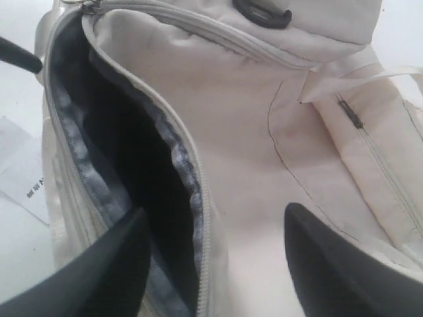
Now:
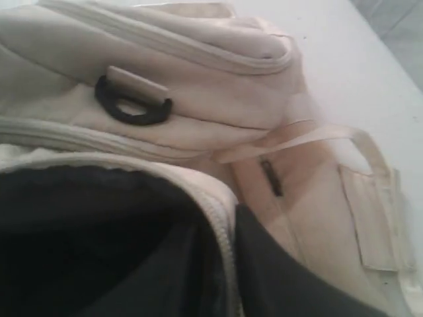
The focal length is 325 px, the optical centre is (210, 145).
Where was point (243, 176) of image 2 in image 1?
[326, 113]
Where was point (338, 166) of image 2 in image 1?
[404, 101]
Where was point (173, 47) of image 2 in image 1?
out of view
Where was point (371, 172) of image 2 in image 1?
out of view
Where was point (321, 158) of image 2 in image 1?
[391, 97]
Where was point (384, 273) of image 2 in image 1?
out of view
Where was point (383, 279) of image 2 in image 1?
out of view
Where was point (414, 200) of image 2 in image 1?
out of view
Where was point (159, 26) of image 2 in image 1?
out of view
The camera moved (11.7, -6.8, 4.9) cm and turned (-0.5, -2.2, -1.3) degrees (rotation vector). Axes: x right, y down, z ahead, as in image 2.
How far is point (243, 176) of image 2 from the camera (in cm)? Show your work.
In image 1: (326, 113)
Lens distortion: small
Corrected for the turn = (326, 113) rotated by (0.5, 2.2, 1.3) degrees = (341, 112)
Parallax in x = 341 - 243 = 98 px
Pixels from centre = 341 - 210 = 131 px
Depth = (focal length * move right - pixels from centre * move ahead) / parallax = (325 * 11.7 - 131 * 4.9) / 98 = (3802.5 - 641.9) / 98 = 3160.6 / 98 = 32.3 cm
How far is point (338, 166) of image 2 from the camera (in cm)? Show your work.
In image 1: (404, 101)
Lens distortion: small
Corrected for the turn = (404, 101) rotated by (0.5, 2.2, 1.3) degrees = (423, 102)
Parallax in x = 423 - 338 = 85 px
Pixels from centre = 423 - 210 = 213 px
Depth = (focal length * move right - pixels from centre * move ahead) / parallax = (325 * 11.7 - 213 * 4.9) / 85 = (3802.5 - 1043.7) / 85 = 2758.8 / 85 = 32.5 cm
